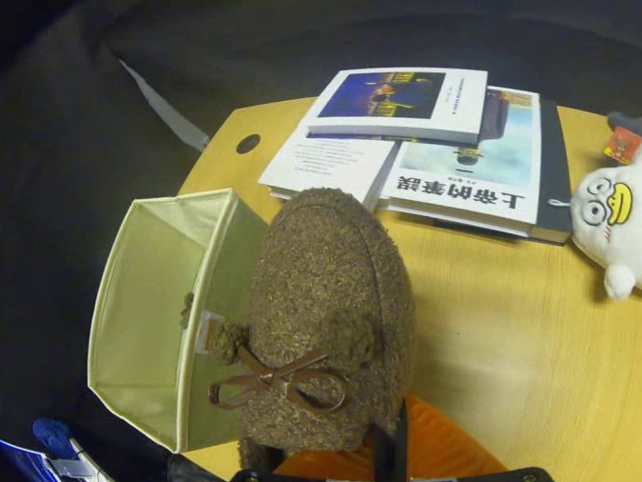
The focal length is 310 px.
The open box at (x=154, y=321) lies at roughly 398 millimetres from the camera.
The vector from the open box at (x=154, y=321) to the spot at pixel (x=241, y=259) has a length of 227 millimetres.
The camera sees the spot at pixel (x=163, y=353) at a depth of 403 millimetres.
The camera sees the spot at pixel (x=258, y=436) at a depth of 97 millimetres.
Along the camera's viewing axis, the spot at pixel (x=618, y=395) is 178 millimetres out.
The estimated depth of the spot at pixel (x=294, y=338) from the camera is 109 millimetres.
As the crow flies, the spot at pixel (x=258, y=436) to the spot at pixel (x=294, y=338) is 49 millimetres.
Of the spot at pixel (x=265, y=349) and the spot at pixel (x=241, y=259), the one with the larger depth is the spot at pixel (x=241, y=259).
